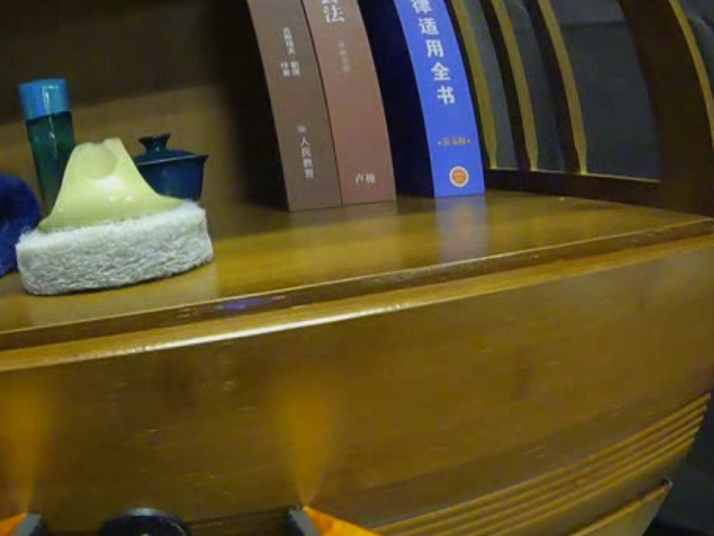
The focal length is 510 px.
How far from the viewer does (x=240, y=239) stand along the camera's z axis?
23.2cm

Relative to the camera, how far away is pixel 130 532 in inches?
4.42

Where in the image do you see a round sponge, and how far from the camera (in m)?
(113, 237), 0.153 m

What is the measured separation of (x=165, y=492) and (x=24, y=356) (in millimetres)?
57

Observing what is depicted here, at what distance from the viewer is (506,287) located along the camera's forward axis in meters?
0.143

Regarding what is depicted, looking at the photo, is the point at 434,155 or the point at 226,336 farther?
the point at 434,155

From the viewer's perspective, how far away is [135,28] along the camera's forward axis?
410 mm

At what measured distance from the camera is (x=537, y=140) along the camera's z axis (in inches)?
13.32

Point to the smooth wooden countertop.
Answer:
(411, 253)

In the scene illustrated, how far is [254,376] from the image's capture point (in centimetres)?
12.0

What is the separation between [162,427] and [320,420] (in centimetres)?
4.1

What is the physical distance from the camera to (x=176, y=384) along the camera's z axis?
0.114 metres

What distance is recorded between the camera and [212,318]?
0.413ft

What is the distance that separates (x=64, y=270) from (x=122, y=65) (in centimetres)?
36.4

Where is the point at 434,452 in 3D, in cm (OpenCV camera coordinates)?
(2.7, 6.1, 14.5)

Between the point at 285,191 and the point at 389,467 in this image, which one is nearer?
the point at 389,467

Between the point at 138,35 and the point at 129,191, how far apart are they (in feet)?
1.153

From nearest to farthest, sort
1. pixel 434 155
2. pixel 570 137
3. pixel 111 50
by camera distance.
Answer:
pixel 570 137 → pixel 434 155 → pixel 111 50

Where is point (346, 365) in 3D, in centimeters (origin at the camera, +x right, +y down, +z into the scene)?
(-0.2, 2.8, 12.8)
